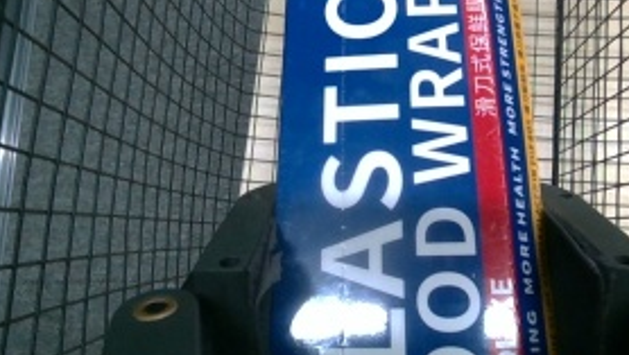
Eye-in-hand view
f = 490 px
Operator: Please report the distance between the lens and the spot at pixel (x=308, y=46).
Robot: 0.095 meters
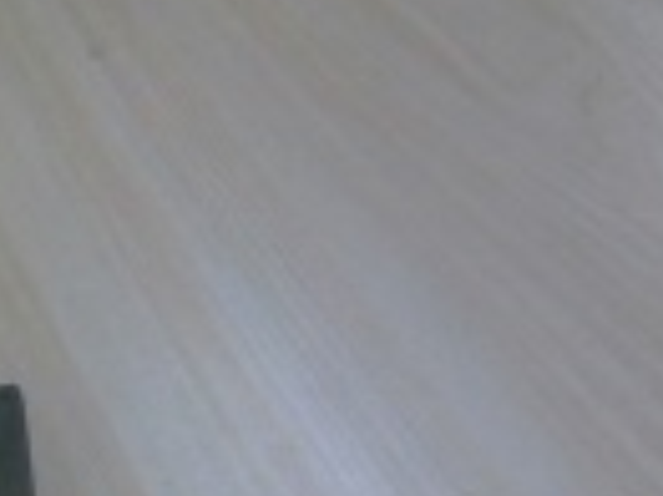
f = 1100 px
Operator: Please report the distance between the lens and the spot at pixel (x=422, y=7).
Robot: 0.306 meters
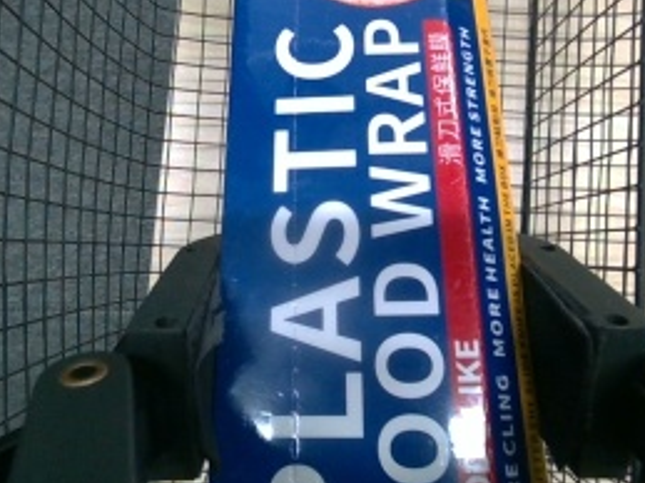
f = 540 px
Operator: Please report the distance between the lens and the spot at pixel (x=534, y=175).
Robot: 0.312 meters
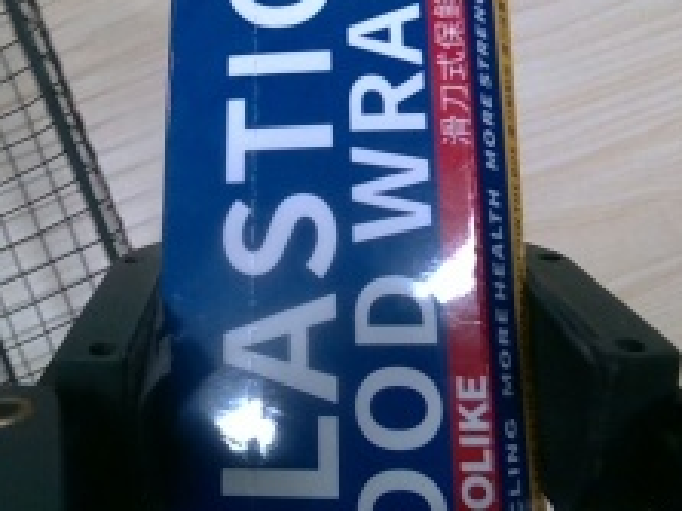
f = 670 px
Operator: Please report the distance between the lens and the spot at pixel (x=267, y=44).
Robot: 0.090 meters
